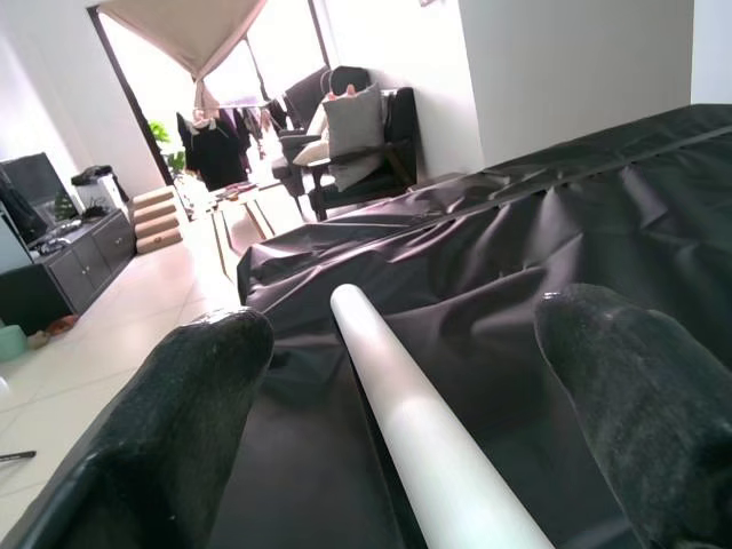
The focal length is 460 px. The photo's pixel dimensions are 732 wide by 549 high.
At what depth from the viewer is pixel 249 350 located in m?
0.09

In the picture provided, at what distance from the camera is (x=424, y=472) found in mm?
173

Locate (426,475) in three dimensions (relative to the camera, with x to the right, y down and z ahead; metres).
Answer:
(0.023, 0.078, 0.172)

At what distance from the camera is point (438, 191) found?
1.871 feet

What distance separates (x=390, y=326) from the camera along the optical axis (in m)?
0.32

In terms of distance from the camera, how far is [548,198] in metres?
0.48

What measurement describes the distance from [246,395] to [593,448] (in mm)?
66

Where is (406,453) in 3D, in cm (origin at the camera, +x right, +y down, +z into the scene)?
(1.7, 7.5, 18.6)

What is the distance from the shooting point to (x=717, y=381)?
0.203ft

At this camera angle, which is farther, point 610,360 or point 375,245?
point 375,245

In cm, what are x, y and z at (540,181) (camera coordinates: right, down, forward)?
(20.1, -9.7, 52.5)

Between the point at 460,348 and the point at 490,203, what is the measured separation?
0.26 m

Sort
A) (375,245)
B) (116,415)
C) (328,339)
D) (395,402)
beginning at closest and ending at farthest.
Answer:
(116,415)
(395,402)
(328,339)
(375,245)

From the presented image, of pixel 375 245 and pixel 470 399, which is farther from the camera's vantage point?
pixel 375 245

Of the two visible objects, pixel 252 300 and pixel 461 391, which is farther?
pixel 252 300

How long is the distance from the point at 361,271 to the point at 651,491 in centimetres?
34.2

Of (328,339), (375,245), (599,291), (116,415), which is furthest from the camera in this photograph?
(375,245)

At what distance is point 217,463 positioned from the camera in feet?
0.25

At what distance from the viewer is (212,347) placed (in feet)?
0.26

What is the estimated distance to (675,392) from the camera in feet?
0.20

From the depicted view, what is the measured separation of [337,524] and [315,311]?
190 mm

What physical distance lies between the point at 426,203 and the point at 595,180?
0.604 ft

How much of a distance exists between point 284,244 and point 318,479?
0.35 metres
